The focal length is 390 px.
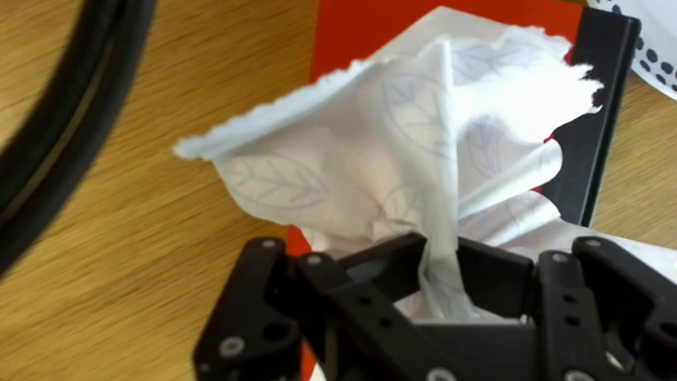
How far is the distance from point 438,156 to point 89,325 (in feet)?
0.737

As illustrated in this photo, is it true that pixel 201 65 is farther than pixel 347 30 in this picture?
Yes

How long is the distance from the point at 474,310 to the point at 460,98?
8.0 centimetres

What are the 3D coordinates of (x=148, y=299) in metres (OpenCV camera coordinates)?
(-0.115, 0.065, 0.231)

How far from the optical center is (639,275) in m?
0.105

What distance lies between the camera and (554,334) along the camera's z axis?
0.079 meters

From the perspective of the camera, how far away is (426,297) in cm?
13.7

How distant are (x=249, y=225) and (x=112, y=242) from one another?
78 mm

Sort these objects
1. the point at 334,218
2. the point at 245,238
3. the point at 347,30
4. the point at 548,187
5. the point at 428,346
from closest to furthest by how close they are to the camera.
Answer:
the point at 428,346 → the point at 334,218 → the point at 347,30 → the point at 548,187 → the point at 245,238

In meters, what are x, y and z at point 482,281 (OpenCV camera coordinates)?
(0.048, 0.031, 0.131)

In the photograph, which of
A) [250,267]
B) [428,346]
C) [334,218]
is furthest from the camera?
[334,218]

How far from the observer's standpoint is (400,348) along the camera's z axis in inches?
2.94

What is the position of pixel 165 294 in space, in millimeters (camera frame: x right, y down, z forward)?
(-105, 62, 232)

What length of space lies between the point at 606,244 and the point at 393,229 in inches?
2.65

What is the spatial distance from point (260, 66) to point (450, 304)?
16.1cm

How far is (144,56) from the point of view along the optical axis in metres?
0.210

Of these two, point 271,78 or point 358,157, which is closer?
point 358,157

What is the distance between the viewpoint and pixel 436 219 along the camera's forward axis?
0.451 feet

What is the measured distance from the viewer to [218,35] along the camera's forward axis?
0.698 ft

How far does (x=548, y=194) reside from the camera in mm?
206

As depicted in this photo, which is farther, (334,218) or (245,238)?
(245,238)

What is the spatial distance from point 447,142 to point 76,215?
20.6 cm

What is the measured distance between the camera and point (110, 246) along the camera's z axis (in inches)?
8.80
